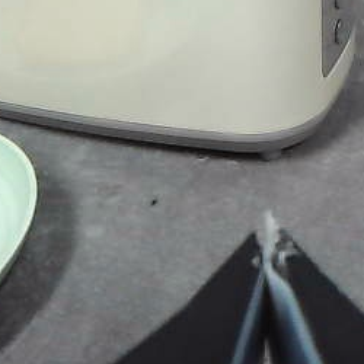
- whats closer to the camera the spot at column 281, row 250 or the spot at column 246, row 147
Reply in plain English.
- The spot at column 281, row 250 is nearer.
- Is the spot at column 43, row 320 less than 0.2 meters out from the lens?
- no
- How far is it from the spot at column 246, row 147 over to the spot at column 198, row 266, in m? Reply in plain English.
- Roughly 0.079 meters.
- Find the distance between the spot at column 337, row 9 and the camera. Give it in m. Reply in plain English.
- It's about 0.339 meters away.
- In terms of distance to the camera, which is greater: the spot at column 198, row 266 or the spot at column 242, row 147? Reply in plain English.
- The spot at column 242, row 147 is the farther one.
